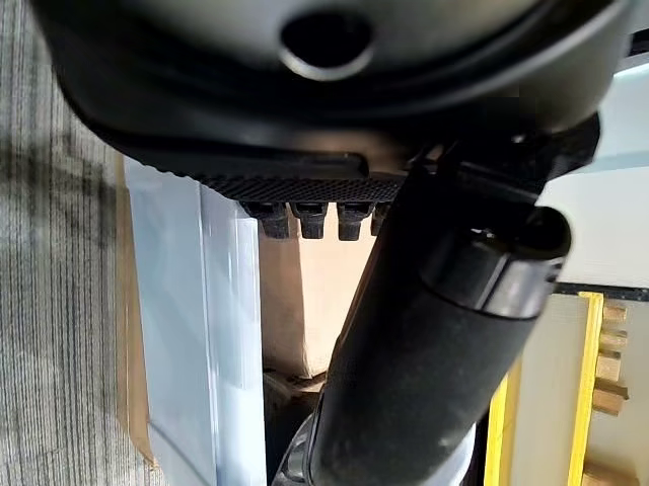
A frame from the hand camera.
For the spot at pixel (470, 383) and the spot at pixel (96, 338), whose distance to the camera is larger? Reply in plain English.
For the spot at pixel (470, 383) versus the spot at pixel (96, 338), the deeper object is the spot at pixel (96, 338).

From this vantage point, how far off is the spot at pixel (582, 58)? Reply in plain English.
The spot at pixel (582, 58) is at a depth of 4.2 cm.

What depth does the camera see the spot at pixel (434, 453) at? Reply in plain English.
The camera is separated from the spot at pixel (434, 453) by 7.6 cm.

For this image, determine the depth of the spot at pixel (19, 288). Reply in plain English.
The picture puts the spot at pixel (19, 288) at a depth of 42.1 cm.

